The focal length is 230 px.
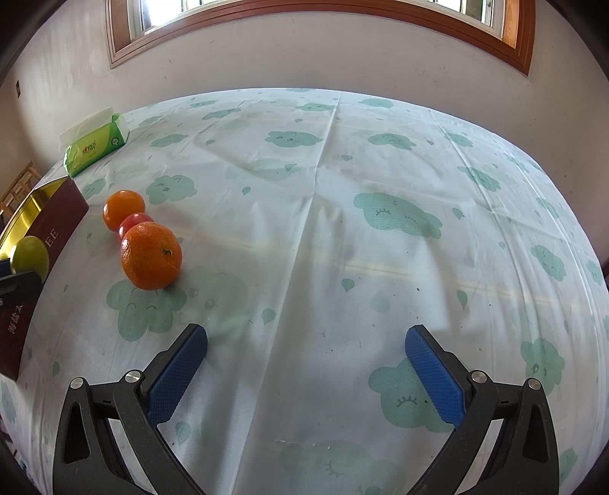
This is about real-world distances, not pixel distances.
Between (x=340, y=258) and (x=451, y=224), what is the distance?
0.338 feet

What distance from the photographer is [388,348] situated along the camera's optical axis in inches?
4.24

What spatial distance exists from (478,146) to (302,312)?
15.61 inches

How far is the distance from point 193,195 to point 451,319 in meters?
0.213

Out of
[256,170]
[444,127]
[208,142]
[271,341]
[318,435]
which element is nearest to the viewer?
[318,435]

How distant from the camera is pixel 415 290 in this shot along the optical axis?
0.127 m

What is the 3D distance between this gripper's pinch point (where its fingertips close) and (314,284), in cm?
2.2

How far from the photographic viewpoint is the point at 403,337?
0.111 m

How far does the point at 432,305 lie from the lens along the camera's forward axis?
120 millimetres

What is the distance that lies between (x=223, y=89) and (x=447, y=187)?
755 millimetres

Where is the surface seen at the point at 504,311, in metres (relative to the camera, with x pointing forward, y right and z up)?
(0.115, 0.137, -0.037)

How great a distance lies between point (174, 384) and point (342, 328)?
0.274 ft

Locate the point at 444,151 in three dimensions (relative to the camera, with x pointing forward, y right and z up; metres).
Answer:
(0.245, 0.182, 0.140)

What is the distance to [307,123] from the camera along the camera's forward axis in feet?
0.889

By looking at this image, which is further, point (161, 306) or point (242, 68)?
point (242, 68)

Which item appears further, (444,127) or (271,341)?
(444,127)

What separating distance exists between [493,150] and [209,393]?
498mm

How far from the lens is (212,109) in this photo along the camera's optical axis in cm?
33.3

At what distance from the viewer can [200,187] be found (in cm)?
18.7

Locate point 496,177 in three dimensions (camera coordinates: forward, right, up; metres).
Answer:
(0.222, 0.256, 0.108)

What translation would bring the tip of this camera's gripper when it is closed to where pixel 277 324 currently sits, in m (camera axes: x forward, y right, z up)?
(-0.013, -0.015, 0.003)

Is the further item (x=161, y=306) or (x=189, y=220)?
(x=189, y=220)

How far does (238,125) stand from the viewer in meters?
0.271

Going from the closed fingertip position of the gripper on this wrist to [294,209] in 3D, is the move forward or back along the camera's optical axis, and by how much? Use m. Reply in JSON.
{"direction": "forward", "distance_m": 0.037}

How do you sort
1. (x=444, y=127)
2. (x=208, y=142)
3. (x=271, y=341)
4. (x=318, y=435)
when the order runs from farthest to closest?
1. (x=444, y=127)
2. (x=208, y=142)
3. (x=271, y=341)
4. (x=318, y=435)

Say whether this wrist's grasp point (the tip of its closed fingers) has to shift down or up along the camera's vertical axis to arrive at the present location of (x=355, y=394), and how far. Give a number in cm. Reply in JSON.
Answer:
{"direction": "down", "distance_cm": 2.7}

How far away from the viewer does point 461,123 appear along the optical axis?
1.099 ft
